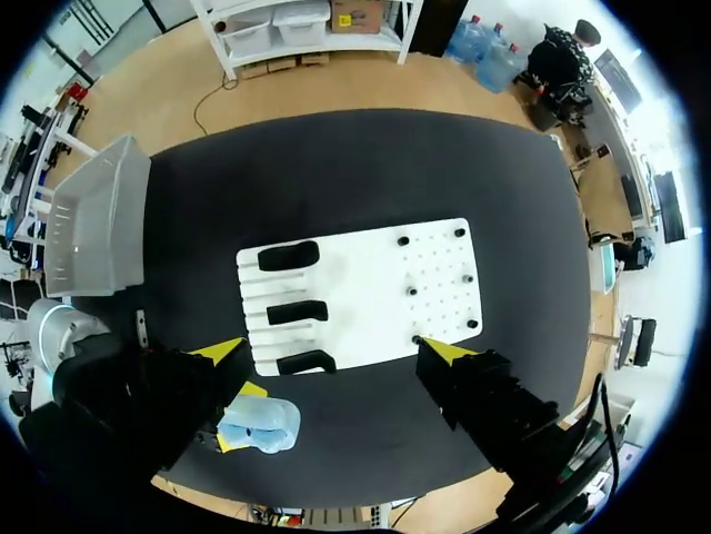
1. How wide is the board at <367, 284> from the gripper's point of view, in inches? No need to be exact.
I'd say 6 in.
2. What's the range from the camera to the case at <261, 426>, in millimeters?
88 mm from the camera.
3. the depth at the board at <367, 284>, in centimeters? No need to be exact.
It's roughly 27 cm from the lens.
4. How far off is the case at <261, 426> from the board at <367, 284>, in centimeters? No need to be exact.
Around 20 cm, point to point.
